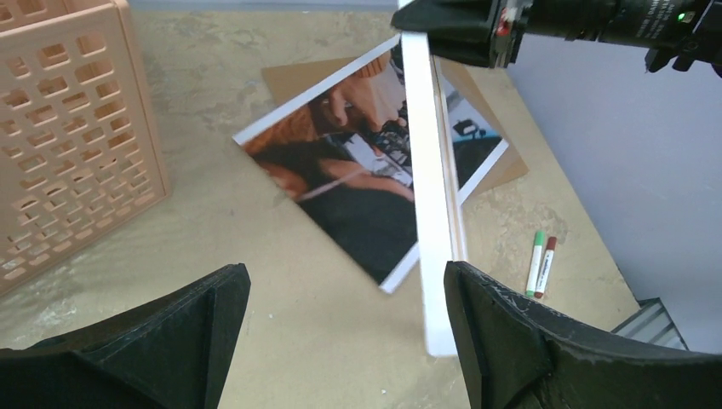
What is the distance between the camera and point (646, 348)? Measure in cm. 6.9 cm
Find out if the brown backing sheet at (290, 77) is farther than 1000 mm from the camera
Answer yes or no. no
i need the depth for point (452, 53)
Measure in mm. 311 mm
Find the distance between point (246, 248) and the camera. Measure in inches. 17.7 in
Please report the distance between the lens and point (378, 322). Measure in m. 0.476 m
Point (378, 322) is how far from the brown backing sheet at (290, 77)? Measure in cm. 38.8 cm
